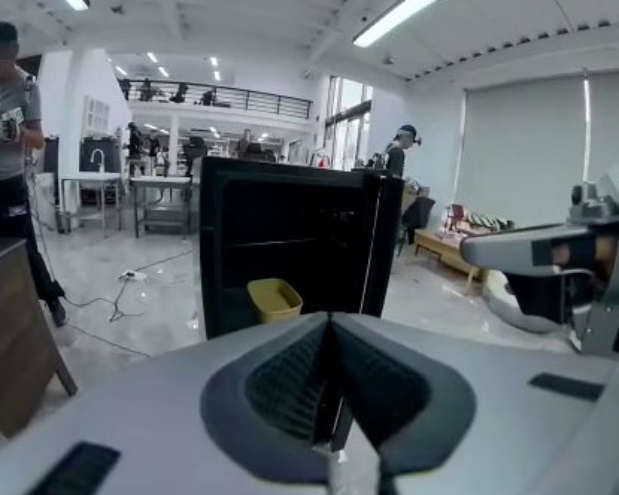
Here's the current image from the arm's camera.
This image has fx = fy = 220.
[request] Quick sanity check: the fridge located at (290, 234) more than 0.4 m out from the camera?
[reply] yes
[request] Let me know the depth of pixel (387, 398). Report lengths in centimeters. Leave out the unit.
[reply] 7.8
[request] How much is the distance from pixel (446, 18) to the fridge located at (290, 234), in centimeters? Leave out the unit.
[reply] 290.2
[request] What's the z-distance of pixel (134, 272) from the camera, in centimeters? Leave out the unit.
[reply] 183.6
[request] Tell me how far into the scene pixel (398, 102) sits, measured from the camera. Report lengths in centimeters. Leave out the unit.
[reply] 341.7
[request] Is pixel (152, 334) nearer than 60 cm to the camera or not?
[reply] no
